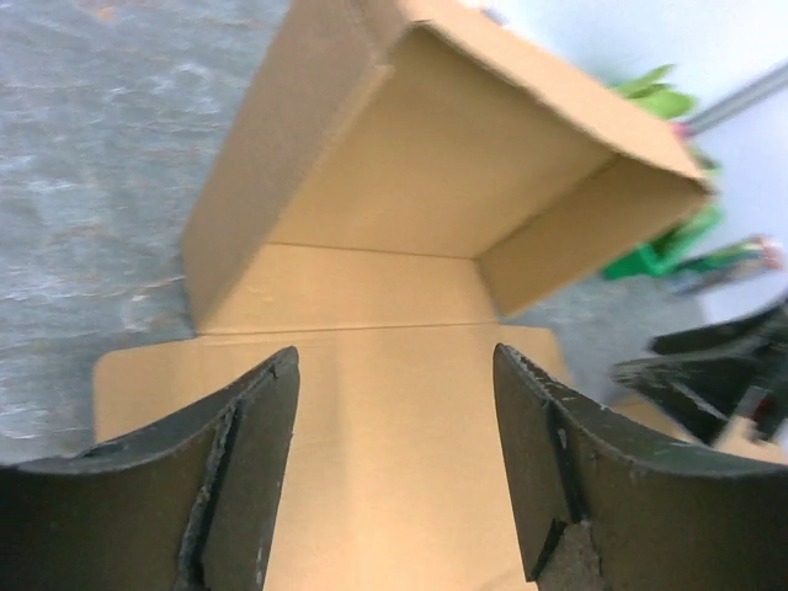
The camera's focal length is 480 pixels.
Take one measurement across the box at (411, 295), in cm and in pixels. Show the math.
Physical size ≈ 27.2 cm
Edges: (271, 558), (542, 52)
Size in pixels = √((542 − 271)² + (558 − 52)²) = 574 px
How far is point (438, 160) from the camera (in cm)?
27.8
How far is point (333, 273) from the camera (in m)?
0.331
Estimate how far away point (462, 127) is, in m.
0.254
